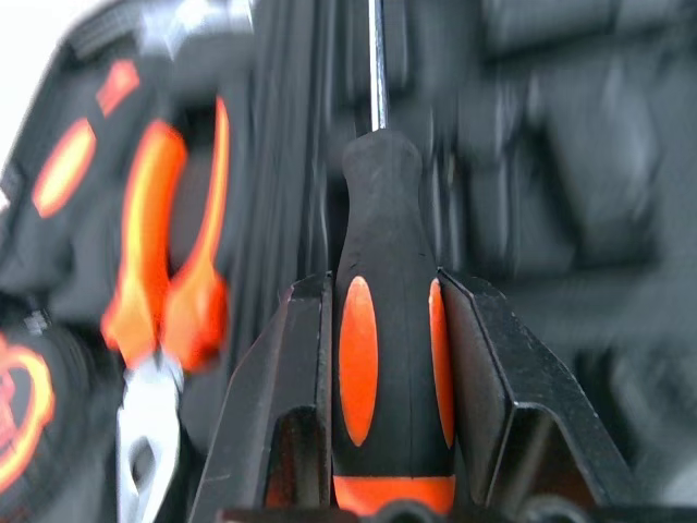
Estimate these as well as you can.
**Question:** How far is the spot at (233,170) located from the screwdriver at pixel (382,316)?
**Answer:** Best guess: 8.4 centimeters.

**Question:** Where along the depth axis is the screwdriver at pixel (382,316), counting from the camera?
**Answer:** 7.7 centimeters, roughly.

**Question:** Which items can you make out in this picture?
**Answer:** A screwdriver, pliers, a black tool case and gripper jaws

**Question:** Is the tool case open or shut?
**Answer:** Open

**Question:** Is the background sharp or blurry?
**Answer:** Blurry

